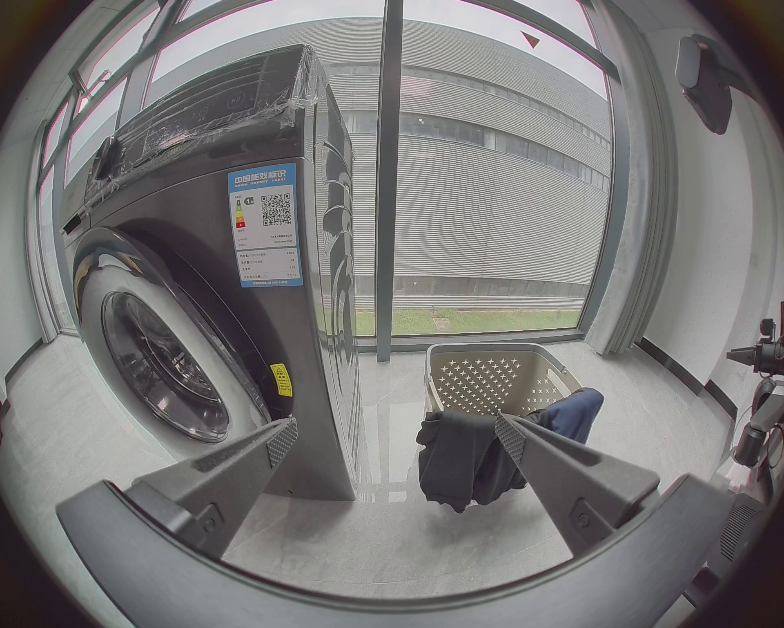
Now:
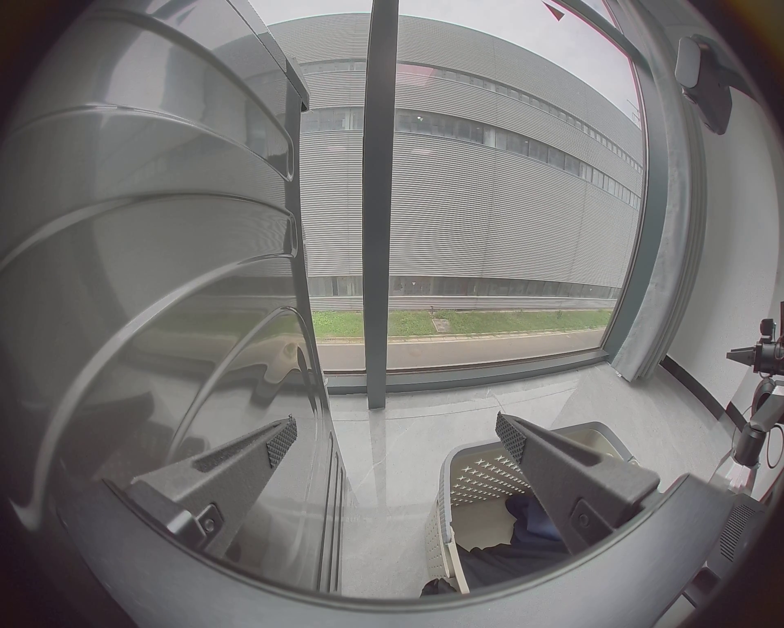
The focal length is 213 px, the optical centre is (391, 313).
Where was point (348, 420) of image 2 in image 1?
[362, 369]
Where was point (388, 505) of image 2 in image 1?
[393, 422]
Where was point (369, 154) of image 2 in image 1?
[382, 177]
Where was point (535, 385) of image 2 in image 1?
hidden
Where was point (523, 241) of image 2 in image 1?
[495, 234]
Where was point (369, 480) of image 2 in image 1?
[378, 406]
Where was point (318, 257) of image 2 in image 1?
hidden
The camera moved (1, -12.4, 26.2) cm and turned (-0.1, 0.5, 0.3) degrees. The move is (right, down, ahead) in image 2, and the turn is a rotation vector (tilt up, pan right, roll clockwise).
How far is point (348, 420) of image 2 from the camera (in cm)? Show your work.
Match in image 1: (362, 369)
Lens distortion: too large to triangulate
Depth ≈ 70.9 cm
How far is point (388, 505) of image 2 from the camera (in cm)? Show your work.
Match in image 1: (393, 422)
Lens distortion: too large to triangulate
Depth ≈ 45.0 cm
